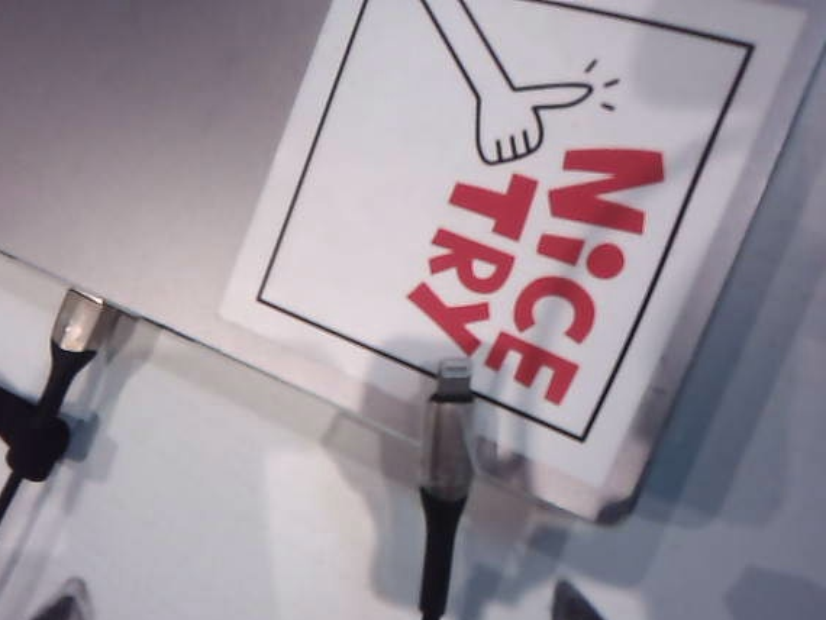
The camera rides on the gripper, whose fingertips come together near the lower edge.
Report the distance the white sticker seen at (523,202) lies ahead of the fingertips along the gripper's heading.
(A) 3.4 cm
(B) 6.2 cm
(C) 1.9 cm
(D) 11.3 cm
B
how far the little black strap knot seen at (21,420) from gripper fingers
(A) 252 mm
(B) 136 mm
B
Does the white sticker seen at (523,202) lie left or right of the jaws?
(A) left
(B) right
B
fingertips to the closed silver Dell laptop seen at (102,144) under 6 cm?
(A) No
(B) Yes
A
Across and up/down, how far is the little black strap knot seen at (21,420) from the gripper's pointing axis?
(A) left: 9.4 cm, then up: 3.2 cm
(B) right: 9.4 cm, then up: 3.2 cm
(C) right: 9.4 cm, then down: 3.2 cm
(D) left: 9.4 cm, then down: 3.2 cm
D
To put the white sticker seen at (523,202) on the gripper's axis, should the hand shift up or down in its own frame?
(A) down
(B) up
B
